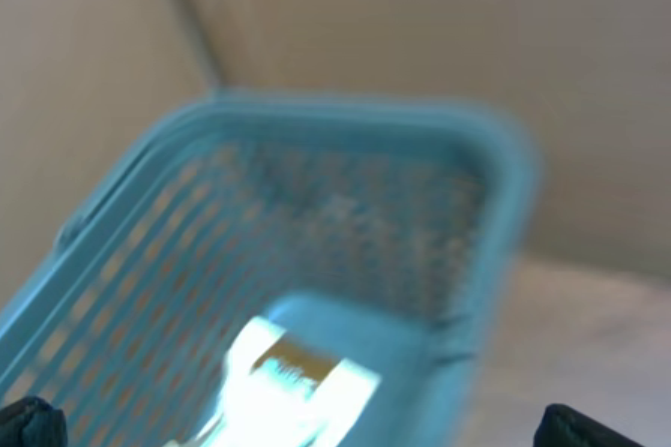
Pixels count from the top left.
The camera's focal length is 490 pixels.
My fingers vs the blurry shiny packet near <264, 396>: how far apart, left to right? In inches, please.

Left by 1.1 in.

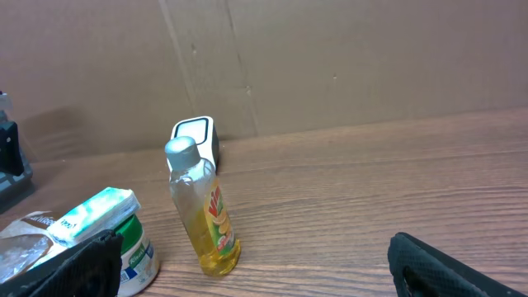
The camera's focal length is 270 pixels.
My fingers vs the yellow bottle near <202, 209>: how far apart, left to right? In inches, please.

Left by 2.5 in.

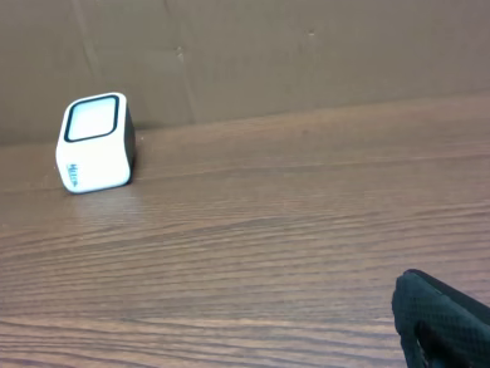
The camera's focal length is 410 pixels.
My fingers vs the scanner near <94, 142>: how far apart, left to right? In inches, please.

Left by 5.2 in.

